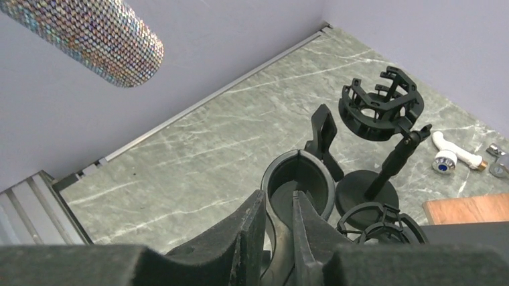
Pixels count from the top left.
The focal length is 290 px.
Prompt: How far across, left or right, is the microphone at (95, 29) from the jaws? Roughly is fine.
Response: left by 81 mm

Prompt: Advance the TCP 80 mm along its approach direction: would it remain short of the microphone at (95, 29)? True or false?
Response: false

